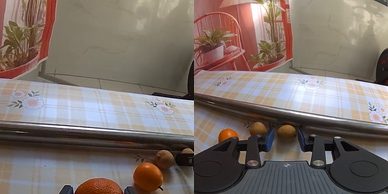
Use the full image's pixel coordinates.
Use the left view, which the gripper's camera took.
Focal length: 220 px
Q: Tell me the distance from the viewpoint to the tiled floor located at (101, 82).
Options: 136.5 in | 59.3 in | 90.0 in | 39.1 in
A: 59.3 in
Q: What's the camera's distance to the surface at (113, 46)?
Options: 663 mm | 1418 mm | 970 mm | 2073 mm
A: 1418 mm
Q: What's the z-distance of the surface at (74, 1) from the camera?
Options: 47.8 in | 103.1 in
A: 47.8 in
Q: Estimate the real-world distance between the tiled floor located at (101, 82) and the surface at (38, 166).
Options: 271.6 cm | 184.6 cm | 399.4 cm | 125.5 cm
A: 125.5 cm
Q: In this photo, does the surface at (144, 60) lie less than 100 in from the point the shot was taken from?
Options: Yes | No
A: Yes
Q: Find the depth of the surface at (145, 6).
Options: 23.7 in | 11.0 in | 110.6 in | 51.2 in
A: 51.2 in
